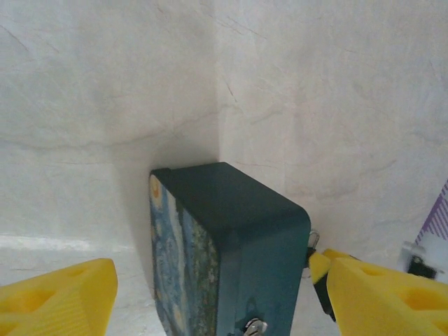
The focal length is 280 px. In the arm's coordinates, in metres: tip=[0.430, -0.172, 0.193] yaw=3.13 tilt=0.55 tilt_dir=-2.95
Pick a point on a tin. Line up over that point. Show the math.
Tin: pixel (238, 224)
Where the gripper would land: (115, 152)
Error right in the image: about 0.044 m
Error up in the image: about -0.023 m
Image right, in the arm's axes = (cos(yaw), sin(yaw)) = (cos(3.13), sin(3.13)) = (-1.000, 0.012)
Image up, in the arm's axes = (-sin(yaw), cos(yaw)) = (-0.012, -1.000)
Move = error right * image right + error up * image up = 0.044 * (-1.000, 0.012) + (-0.023) * (-0.012, -1.000) = (-0.044, 0.024) m
Goal = tip + move = (0.430, -0.172) + (-0.044, 0.024) = (0.386, -0.148) m
Length of the move = sqrt((-0.044)^2 + 0.024^2) = 0.050 m
Already lined up (within 0.02 m)? 0.050 >= 0.02, so no
